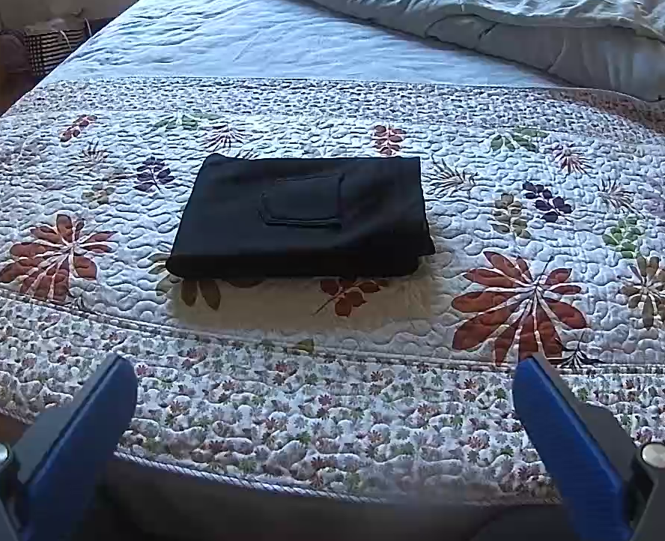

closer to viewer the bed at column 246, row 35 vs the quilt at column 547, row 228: The quilt
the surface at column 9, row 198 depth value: 0.63 metres
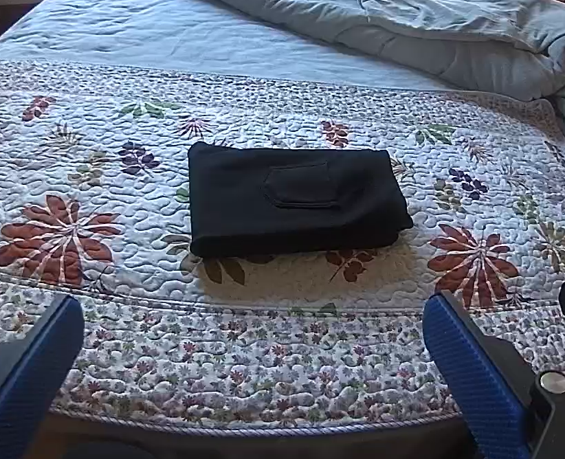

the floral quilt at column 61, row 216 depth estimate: 0.54 metres
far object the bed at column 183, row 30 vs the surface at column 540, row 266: The bed at column 183, row 30
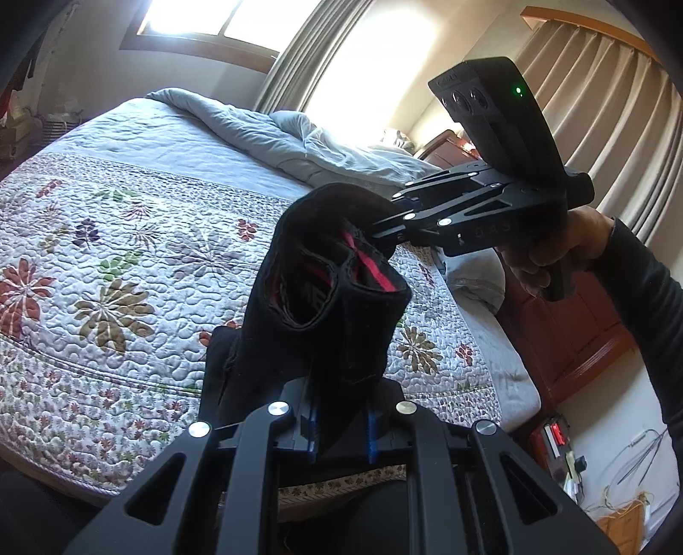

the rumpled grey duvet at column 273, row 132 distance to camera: 1.05 metres
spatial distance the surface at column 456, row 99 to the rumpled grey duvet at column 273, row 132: 1.18 metres
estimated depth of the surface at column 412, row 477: 0.06 metres
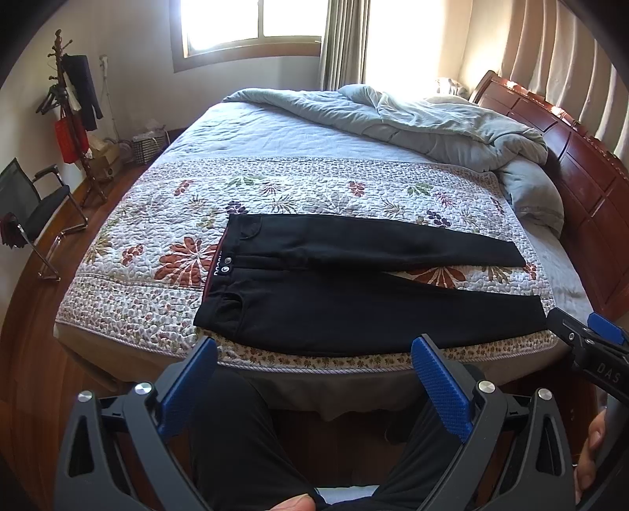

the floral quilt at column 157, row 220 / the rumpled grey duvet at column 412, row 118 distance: 1.16 metres
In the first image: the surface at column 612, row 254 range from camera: 0.56 metres
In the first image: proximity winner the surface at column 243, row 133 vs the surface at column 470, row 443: The surface at column 470, row 443
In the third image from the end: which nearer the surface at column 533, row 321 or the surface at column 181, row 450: The surface at column 181, row 450
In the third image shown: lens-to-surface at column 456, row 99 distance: 0.13 metres
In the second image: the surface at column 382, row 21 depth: 1.11 metres
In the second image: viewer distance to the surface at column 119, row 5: 1.17 metres
